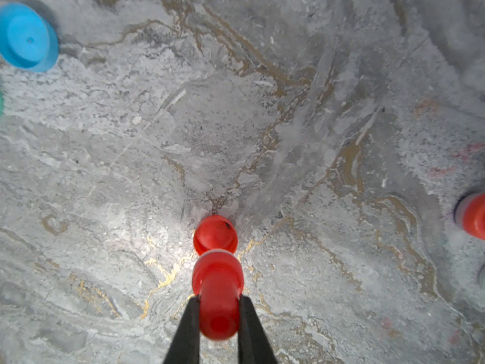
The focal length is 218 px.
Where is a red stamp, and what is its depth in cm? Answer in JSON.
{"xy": [218, 275], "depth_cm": 9.3}
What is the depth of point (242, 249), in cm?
13.8
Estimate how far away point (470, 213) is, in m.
0.127
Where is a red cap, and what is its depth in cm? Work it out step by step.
Pixel: (215, 233)
Edges: (193, 235), (236, 233)
Span in the image = sqrt((236 - 193)^2 + (235 - 233)^2) = 43 px
Real span ≈ 2.6 cm
Distance = focal length * real span / span in the image = 218 * 2.6 / 43 = 13.2 cm
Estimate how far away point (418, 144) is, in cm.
12.9
